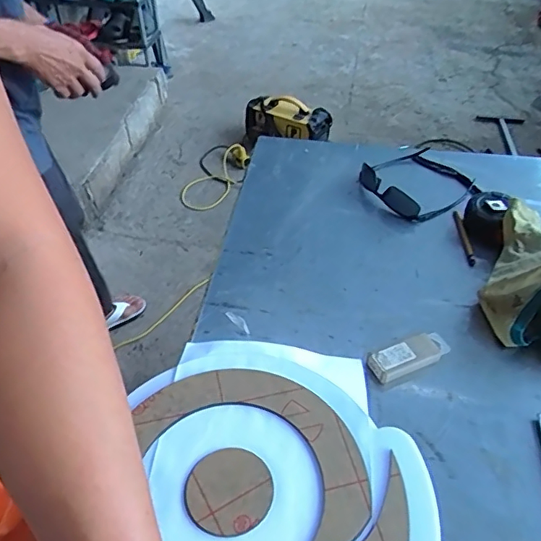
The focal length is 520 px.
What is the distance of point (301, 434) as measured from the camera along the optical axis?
0.472m

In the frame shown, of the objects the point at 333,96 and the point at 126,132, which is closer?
the point at 126,132

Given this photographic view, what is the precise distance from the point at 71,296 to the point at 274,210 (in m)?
0.583

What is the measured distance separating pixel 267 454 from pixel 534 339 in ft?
1.223

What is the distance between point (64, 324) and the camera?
266 millimetres

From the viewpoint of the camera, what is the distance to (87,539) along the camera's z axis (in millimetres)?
257

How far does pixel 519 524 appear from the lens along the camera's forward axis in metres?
0.482

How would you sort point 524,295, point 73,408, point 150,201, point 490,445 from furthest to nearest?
point 150,201
point 524,295
point 490,445
point 73,408

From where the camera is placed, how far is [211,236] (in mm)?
1896

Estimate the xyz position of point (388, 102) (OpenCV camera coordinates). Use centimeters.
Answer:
(59.4, -84.5, 260.0)

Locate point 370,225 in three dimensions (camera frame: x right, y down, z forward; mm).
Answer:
(152, -69, 788)

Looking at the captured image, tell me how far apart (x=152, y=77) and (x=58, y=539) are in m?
2.440

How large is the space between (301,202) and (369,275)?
0.189 metres

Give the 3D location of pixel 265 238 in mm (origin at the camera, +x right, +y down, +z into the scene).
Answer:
(-7, -48, 765)

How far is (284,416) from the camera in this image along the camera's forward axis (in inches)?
19.28

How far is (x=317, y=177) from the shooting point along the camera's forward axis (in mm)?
863

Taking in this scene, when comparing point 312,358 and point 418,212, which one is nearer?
point 312,358

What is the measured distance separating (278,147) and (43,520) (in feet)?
2.490

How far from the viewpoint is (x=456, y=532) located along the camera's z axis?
0.475 metres

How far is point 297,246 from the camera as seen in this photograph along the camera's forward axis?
0.737 meters

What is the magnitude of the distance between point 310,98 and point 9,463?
103.66 inches

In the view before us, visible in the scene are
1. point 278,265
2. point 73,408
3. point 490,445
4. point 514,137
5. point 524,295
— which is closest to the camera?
point 73,408

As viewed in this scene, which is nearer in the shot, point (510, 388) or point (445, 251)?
point (510, 388)
